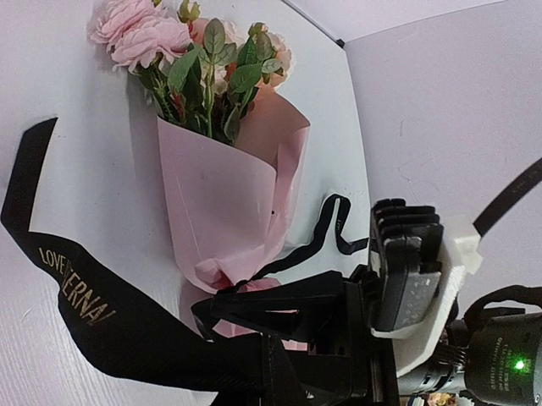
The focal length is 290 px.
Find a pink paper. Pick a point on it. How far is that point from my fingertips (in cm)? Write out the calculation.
Where the fingertips would meet: at (264, 343), depth ≈ 9.4 cm
Pink paper: at (229, 194), depth ≈ 23.1 cm
Ahead = object depth - fingertip depth = 23.1 - 9.4 = 13.7 cm
Right of the fingertips ≈ -2.8 cm
Down from the fingertips ≈ -5.4 cm
Total distance = √(ahead² + right² + down²) = √(13.7² + (-2.8)² + (-5.4)²) = 15.0 cm
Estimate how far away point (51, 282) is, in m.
0.19
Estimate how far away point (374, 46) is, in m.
0.73
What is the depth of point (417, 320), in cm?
10.7
